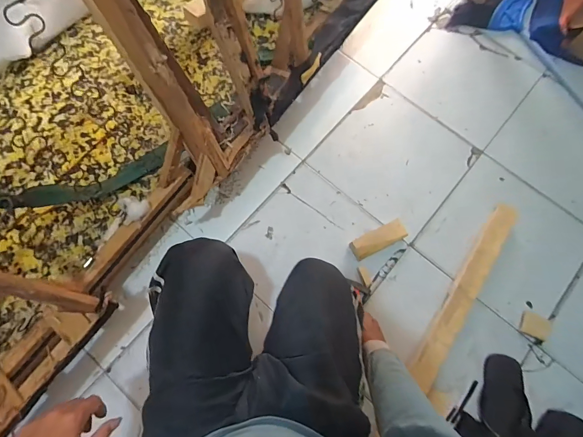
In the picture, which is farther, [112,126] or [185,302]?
[112,126]

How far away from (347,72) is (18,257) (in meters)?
1.052

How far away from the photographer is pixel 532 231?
39.47 inches

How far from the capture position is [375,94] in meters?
1.104

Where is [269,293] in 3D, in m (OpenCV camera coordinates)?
(-0.062, 0.205, 0.903)

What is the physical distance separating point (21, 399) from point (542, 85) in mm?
1588

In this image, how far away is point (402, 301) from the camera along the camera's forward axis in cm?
92.6

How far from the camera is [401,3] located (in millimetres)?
1164

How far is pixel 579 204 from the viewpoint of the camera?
41.43 inches

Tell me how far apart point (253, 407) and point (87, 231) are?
537 mm

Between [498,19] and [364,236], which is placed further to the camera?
[498,19]

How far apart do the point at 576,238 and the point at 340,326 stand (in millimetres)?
824

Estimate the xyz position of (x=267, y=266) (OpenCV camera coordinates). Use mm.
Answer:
(-70, 132, 922)

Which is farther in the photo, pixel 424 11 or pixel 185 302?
pixel 424 11

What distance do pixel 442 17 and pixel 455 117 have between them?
356 mm

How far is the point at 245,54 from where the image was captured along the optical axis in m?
0.663

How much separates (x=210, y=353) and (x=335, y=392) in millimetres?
214

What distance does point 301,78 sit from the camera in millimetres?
848

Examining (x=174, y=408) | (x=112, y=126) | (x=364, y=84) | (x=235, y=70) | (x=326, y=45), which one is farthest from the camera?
(x=364, y=84)

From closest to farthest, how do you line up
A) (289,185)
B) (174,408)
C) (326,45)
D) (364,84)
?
(174,408) → (326,45) → (289,185) → (364,84)

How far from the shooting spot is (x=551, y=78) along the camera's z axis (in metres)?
1.117

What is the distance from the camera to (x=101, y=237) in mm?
748

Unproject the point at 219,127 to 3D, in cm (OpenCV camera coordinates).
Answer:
(-17.5, -21.9, 79.0)
